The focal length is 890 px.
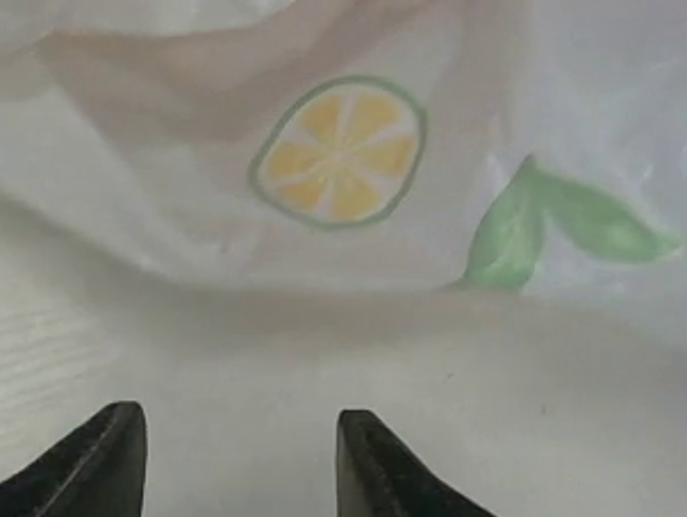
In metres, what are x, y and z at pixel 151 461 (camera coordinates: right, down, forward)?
(-0.069, 0.073, 0.312)

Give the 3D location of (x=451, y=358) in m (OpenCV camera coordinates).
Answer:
(0.043, 0.041, 0.361)

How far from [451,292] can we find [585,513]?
0.105 m

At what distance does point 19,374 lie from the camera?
305 mm

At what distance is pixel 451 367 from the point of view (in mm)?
360

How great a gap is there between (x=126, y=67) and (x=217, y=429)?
0.138 m

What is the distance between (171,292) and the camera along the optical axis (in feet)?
1.082

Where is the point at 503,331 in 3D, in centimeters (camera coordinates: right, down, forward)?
(6.5, 3.0, 37.2)

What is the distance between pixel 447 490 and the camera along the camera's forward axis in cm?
10.4

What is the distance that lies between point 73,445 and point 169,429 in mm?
203

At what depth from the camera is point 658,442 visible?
0.382m

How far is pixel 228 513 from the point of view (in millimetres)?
316

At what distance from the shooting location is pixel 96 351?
0.315 meters

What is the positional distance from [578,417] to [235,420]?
0.145 metres

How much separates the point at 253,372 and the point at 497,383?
101 mm

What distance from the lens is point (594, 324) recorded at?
1.270ft

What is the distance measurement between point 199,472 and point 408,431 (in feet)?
0.276

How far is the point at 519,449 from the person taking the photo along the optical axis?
360 millimetres
